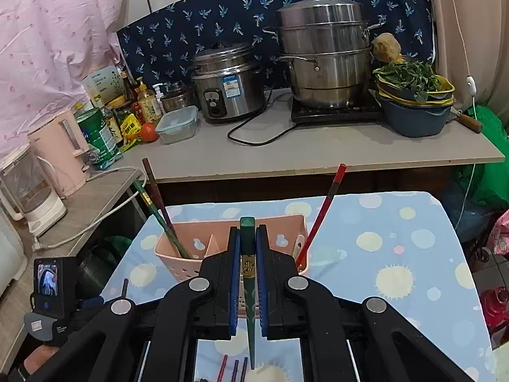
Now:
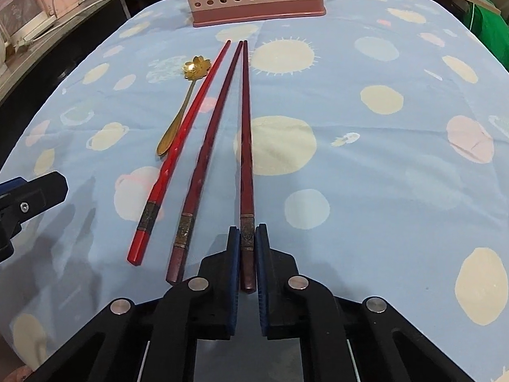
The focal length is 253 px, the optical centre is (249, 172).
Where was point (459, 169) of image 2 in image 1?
out of view
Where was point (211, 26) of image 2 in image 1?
hidden
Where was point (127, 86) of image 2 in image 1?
hidden
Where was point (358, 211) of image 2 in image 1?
out of view
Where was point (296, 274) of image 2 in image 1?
on the gripper
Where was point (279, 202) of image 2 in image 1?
out of view
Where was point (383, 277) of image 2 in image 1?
out of view
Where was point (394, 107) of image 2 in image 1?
out of view
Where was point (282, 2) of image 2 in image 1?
hidden
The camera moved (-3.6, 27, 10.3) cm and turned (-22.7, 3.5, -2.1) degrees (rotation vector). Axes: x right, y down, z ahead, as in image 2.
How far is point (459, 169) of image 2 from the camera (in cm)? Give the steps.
Same point in image 1: out of view, so can't triangulate
Depth by eye ~ 12.4 cm
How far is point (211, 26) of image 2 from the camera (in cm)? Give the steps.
Same point in image 1: hidden, so can't triangulate
Depth by eye ~ 29.5 cm
